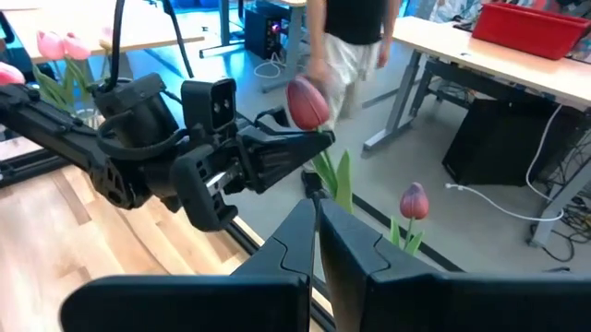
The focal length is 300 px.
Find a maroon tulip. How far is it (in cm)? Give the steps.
Pixel: (413, 202)
Opposite edges: (414, 183), (414, 219)
Apparent size = 219 - 183 = 36 px
Real size ≈ 4.3 cm
Distance = focal length · real size / apparent size = 300 · 4.3 / 36 = 35.8 cm
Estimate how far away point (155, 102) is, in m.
0.290
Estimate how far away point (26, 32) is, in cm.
134.6
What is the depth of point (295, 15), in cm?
271.9
